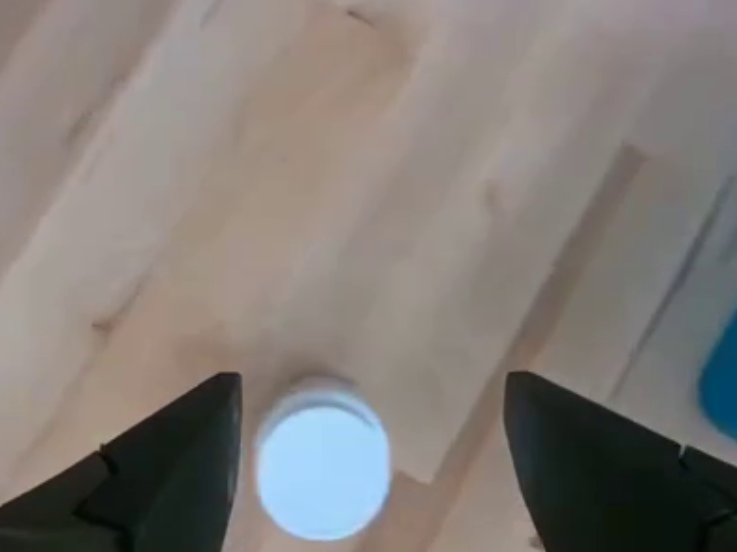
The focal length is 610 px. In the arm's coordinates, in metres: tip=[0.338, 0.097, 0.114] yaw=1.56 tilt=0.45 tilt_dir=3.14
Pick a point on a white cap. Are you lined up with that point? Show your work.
White cap: at (322, 472)
Going straight down, the gripper lands at: (357, 379)
Gap right in the image ~ -0.012 m
Gap up in the image ~ -0.022 m
Image right, in the arm's axes = (cos(yaw), sin(yaw)) = (cos(1.56), sin(1.56)) = (0.011, 1.000)
Image up, in the arm's axes = (-sin(yaw), cos(yaw)) = (-1.000, 0.011)
Move = gap right * image right + gap up * image up = -0.012 * (0.011, 1.000) + (-0.022) * (-1.000, 0.011) = (0.022, -0.012) m
Target = tip + move = (0.338, 0.097) + (0.022, -0.012) = (0.360, 0.085) m
Distance to move = sqrt(0.022**2 + (-0.012)**2) = 0.025 m
Lined up (within 0.02 m)? 0.025 >= 0.02, so no
